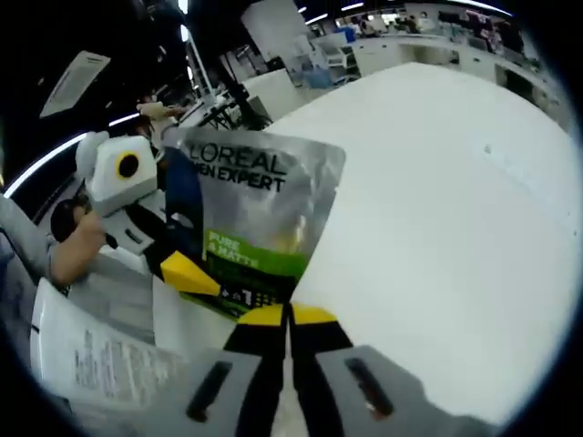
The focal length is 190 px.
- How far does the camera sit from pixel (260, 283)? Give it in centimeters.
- About 10.8 centimeters
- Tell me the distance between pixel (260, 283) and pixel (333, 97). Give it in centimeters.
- About 53.1 centimeters
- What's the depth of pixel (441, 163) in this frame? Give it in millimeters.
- About 187 millimeters
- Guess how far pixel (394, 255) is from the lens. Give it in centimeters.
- About 15.7 centimeters
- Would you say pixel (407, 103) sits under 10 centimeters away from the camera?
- Nope
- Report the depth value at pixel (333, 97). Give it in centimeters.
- About 45.4 centimeters
